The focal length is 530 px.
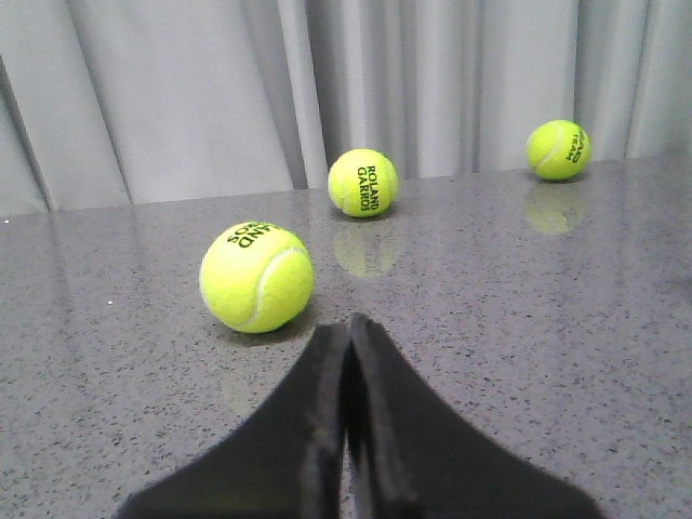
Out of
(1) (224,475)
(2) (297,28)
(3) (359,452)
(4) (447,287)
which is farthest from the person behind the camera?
(2) (297,28)

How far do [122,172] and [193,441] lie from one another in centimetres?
48.5

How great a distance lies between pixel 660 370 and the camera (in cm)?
26.6

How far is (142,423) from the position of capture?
0.860 feet

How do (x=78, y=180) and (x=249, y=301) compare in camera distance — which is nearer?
(x=249, y=301)

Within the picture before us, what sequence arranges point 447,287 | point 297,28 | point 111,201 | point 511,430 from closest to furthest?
point 511,430, point 447,287, point 297,28, point 111,201

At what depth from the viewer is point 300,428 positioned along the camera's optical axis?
74 mm

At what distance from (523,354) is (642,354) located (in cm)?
6.0

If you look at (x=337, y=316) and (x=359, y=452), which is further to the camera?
(x=337, y=316)

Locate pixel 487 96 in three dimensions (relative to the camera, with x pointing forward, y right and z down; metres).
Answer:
(0.660, 0.174, -0.172)

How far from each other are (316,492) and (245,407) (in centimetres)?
21.7

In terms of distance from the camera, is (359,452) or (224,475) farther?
(359,452)

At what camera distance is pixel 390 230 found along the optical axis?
491mm

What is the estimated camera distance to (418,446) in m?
0.070

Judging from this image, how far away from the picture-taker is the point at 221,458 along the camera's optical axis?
0.219 feet

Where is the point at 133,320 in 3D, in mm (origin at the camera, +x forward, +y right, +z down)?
(367, -147, 58)

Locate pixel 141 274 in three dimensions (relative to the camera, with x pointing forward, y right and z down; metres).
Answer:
(0.444, -0.172, 0.032)

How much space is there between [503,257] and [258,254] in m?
0.202

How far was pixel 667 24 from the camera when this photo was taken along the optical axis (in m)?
0.616

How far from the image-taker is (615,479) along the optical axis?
0.206m

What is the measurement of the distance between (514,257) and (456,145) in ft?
0.930

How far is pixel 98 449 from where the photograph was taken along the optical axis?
24.7cm

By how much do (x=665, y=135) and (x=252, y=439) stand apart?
0.740 meters
